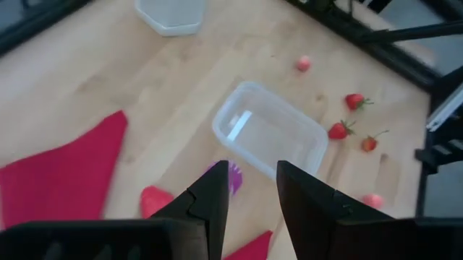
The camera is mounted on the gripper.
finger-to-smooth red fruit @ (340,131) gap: 374 mm
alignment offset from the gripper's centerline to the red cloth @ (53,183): left: 237 mm, down: 104 mm
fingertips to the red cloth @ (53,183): 301 mm
